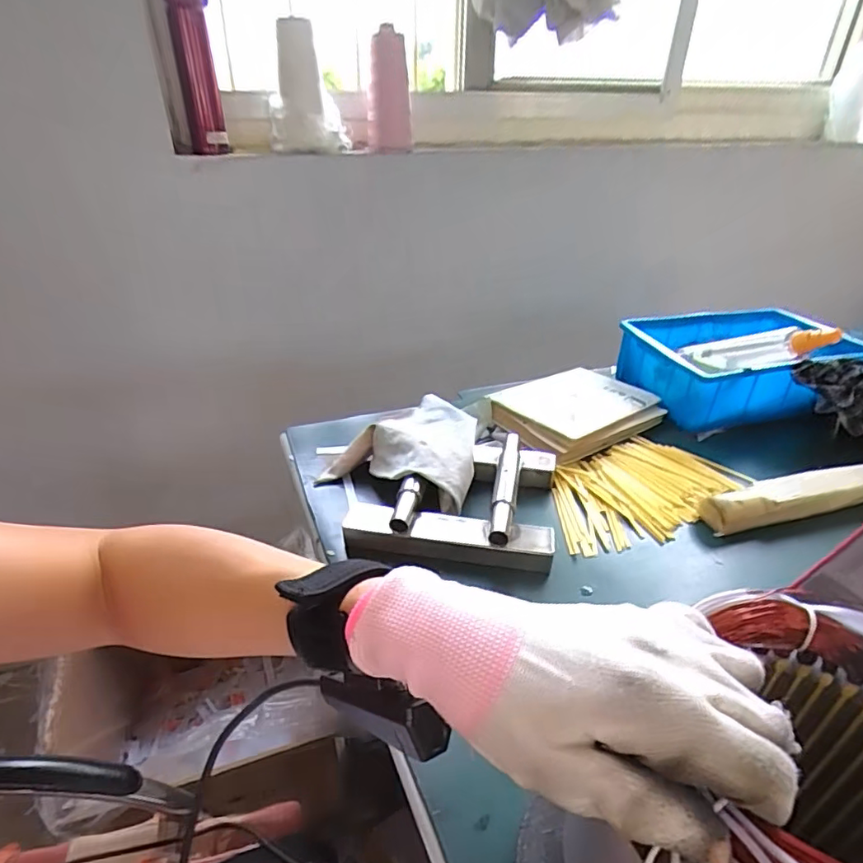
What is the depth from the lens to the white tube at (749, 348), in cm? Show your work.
Edge pixels: (689, 363), (842, 334)
Real size parallel to the image plane ≈ 18.9 cm
Size in the image = √((842 − 689)² + (363 − 334)²) = 156 px
Focal length ≈ 560 px
Distance from the camera = focal length × real size ÷ size in the image = 560 × 18.9 ÷ 156 = 67.8 cm
